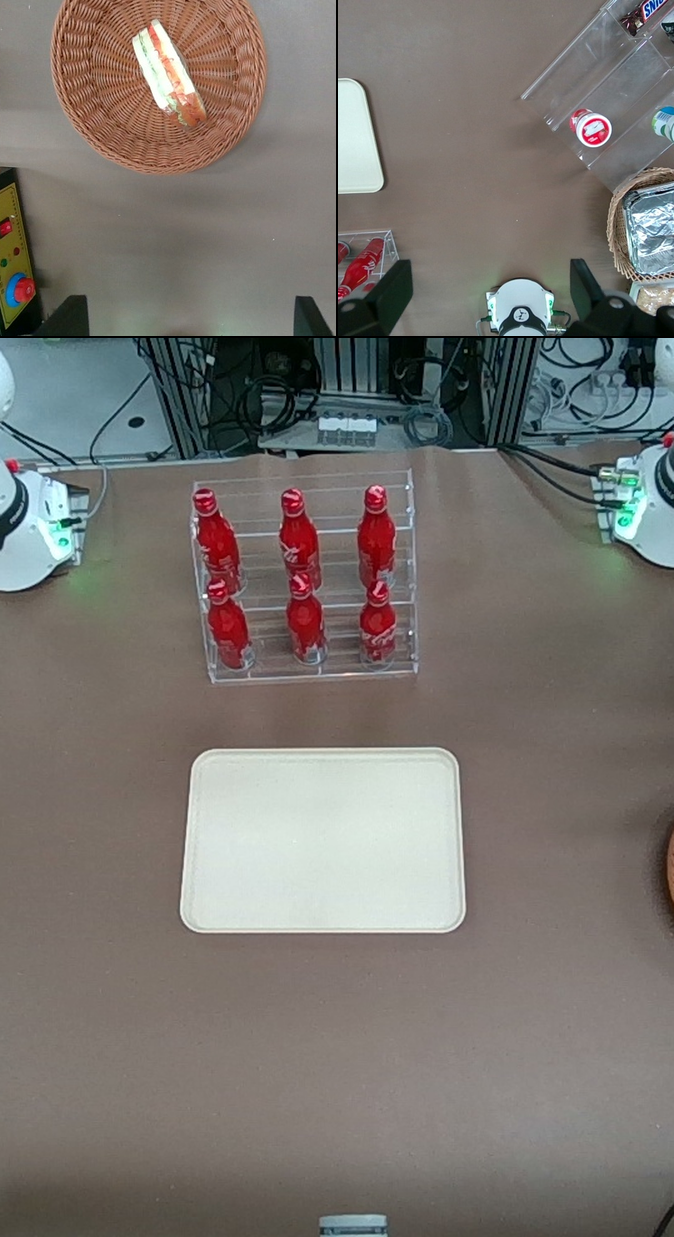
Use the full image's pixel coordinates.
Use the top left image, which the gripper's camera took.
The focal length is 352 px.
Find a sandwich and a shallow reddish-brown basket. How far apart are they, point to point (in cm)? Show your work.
Sandwich: at (169, 74), depth ≈ 43.4 cm
Shallow reddish-brown basket: at (92, 140), depth ≈ 51.3 cm
Gap in the image plane ≈ 14.3 cm
Depth gap = 51.3 - 43.4 = 7.9 cm
Distance = √(gap in the image plane² + depth gap²) = √(14.3² + 7.9²) = 16.3 cm
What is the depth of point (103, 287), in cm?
67.6
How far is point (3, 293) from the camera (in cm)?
56.7
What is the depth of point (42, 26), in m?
0.511
